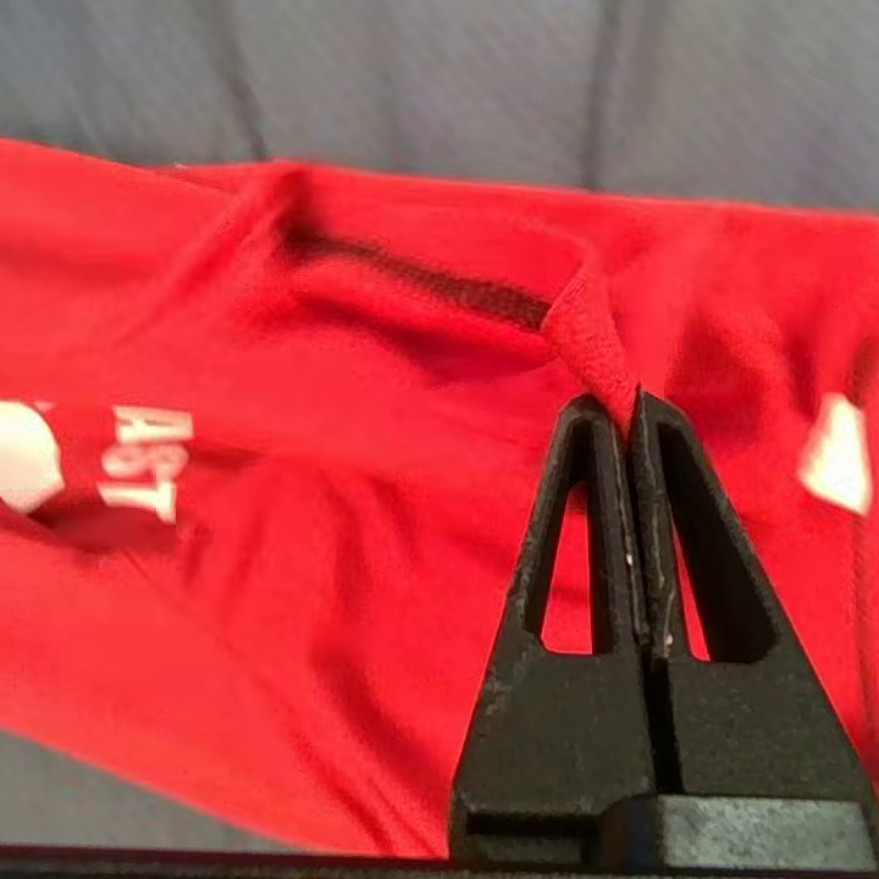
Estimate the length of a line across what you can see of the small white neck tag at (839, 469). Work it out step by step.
Real span ≈ 2.8 cm
Opposite edges: (827, 502), (862, 412)
Span in pixels = √((862 - 827)² + (502 - 412)²) = 97 px
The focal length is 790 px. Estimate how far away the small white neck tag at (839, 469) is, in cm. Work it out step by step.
Depth = focal length · real span / span in pixels = 790 · 2.8 / 97 = 22.8 cm
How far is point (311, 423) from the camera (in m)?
0.228
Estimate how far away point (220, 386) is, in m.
0.234
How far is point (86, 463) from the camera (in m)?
0.247
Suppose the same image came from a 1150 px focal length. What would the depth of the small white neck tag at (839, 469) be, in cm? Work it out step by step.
Depth = focal length · real span / span in pixels = 1150 · 2.8 / 97 = 33.2 cm
